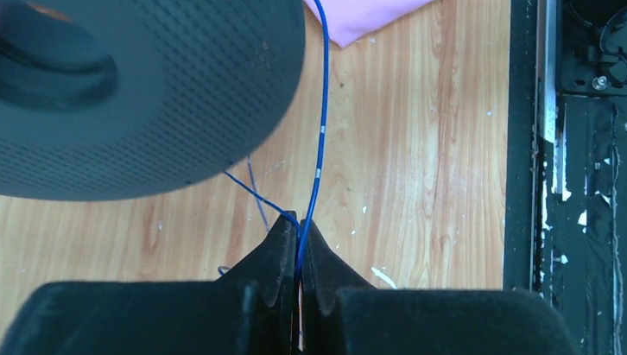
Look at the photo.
The z-distance from the camera to the spot at pixel (579, 68) is 15.3 in.
The straight-line distance between the spot at pixel (374, 142) and the spot at pixel (256, 308) is 14.5 in.
The direct distance between the spot at pixel (65, 268) and the spot at pixel (472, 175) works out to 17.5 in.
The distance from the camera to the spot at pixel (524, 149) is 15.4 in.
